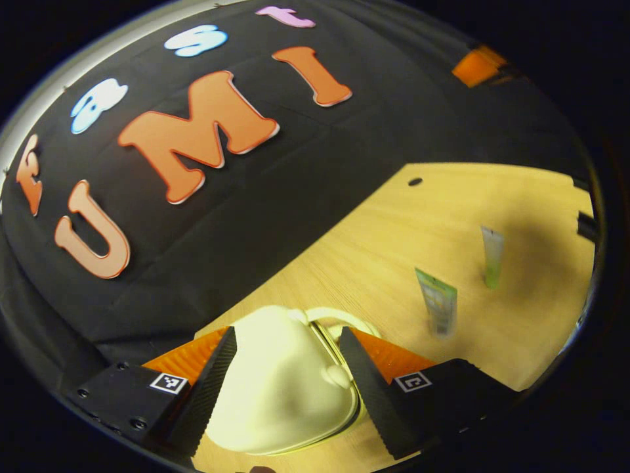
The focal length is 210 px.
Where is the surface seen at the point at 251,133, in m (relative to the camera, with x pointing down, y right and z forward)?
(-0.327, -0.165, 0.497)

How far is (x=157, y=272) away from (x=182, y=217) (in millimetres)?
237

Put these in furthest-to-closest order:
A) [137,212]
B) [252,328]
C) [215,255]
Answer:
1. [215,255]
2. [137,212]
3. [252,328]

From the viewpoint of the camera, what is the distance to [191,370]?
69 mm

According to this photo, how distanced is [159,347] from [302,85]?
1.224 m

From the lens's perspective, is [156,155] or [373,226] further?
[373,226]

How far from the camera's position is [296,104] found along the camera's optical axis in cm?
48.6

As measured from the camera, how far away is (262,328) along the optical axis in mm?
307

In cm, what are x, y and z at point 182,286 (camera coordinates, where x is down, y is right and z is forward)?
(19.8, -44.9, 59.9)

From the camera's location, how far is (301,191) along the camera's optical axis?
64.4 centimetres

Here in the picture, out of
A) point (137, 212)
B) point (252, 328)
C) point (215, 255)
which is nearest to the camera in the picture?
point (252, 328)

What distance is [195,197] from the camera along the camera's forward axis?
0.517 meters

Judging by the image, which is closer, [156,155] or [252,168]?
[156,155]

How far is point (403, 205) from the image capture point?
22.89 inches

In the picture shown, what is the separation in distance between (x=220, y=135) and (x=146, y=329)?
868mm

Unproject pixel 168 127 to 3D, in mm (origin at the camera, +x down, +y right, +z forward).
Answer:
(-337, -375, 386)

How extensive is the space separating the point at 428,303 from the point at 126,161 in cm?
75.0

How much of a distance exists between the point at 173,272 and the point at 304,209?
499 mm

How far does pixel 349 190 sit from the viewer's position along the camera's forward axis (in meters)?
0.687

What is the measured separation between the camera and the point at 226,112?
1.444 feet

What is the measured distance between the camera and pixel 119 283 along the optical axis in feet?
1.562

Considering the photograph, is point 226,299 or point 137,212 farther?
point 226,299

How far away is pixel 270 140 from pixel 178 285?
61.2 centimetres
